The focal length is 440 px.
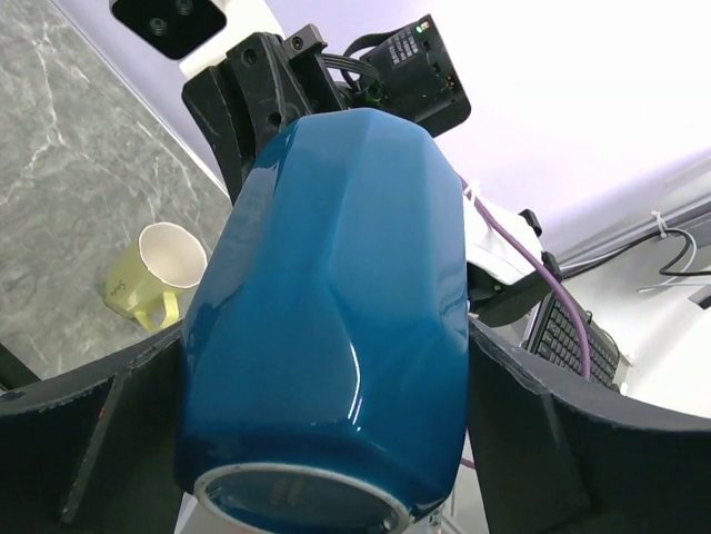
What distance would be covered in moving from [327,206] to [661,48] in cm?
70.8

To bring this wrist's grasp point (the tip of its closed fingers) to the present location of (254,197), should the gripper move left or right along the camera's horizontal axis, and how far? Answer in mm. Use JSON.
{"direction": "left", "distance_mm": 23}

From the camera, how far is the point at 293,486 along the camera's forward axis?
9.1 centimetres

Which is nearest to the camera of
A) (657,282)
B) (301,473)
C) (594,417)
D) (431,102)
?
(594,417)

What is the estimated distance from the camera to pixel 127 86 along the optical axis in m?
0.707

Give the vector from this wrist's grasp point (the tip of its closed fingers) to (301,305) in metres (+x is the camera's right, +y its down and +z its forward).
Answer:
(-0.006, -0.010, -0.054)

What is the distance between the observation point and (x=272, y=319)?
95mm

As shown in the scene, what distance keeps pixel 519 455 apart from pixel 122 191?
2.111 ft

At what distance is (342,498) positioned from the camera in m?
0.092

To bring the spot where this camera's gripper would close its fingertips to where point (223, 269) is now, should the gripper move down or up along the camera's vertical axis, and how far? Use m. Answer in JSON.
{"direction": "up", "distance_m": 0.018}

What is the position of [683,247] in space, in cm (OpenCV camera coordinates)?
(51.3, -3.5, 66.9)

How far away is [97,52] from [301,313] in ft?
2.635

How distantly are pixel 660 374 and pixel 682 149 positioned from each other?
19.60 inches

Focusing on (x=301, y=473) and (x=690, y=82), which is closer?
(x=301, y=473)

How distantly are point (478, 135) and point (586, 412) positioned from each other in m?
0.698

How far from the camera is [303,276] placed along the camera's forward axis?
0.322ft

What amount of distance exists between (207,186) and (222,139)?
1.887 feet

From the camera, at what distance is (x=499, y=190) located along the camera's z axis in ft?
2.448

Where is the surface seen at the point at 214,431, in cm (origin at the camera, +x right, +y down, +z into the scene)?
(-2.8, 3.2, 8.7)

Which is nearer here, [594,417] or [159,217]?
[594,417]

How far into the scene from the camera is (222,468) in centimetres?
8.9

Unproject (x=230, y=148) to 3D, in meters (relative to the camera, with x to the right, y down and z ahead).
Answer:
(-0.058, -0.057, 0.203)

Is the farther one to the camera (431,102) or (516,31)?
(516,31)

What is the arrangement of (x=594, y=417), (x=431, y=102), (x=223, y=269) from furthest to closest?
(x=431, y=102) → (x=223, y=269) → (x=594, y=417)

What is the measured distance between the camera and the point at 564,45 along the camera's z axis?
61.1 cm

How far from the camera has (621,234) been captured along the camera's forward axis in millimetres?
698

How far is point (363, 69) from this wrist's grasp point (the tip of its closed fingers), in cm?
17.1
